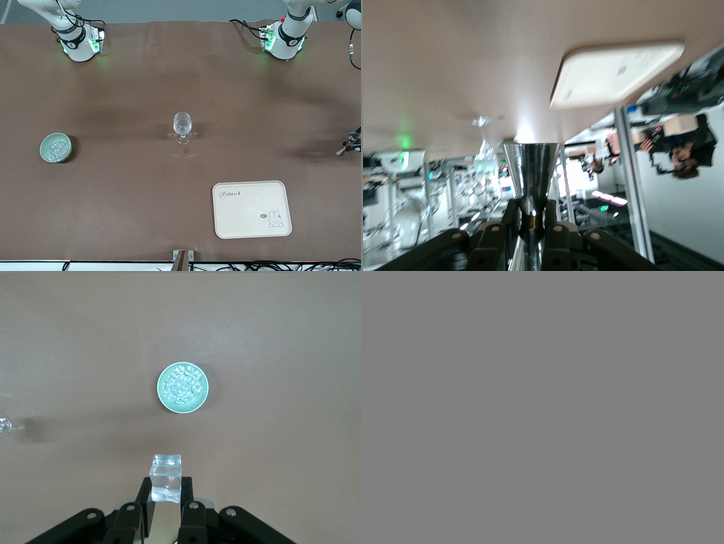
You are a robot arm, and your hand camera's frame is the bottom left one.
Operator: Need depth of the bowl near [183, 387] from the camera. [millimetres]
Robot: 600 millimetres
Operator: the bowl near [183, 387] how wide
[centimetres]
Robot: 13.6 centimetres
